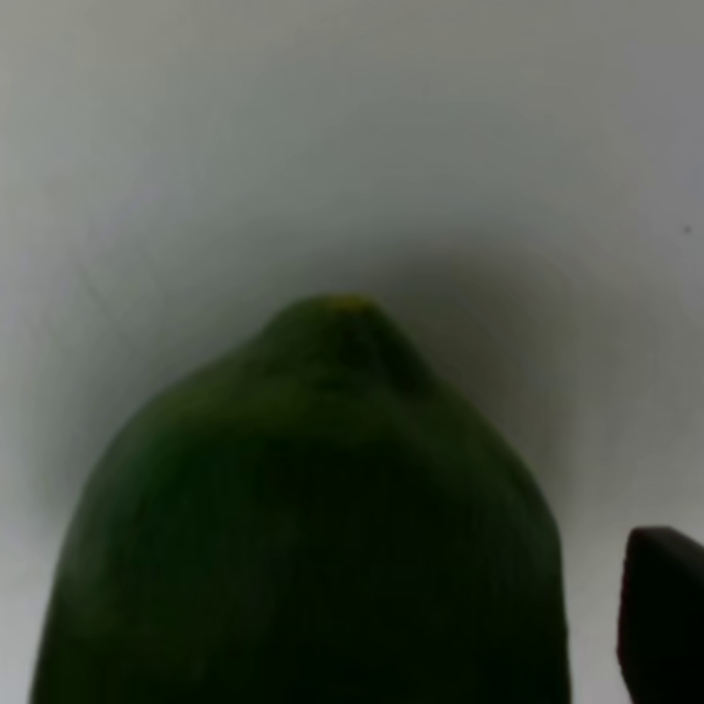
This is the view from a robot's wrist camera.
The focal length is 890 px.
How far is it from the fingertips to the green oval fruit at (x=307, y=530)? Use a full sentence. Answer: The straight-line distance between the gripper tips and the green oval fruit at (x=307, y=530) is 2.9 centimetres.
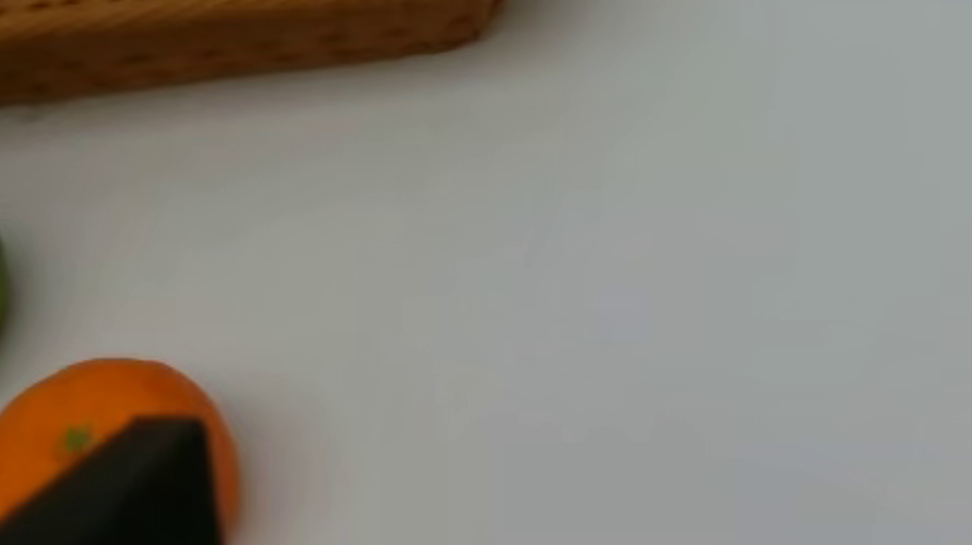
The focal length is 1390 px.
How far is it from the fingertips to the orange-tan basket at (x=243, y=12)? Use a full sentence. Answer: The straight-line distance between the gripper tips and the orange-tan basket at (x=243, y=12) is 39.9 centimetres.
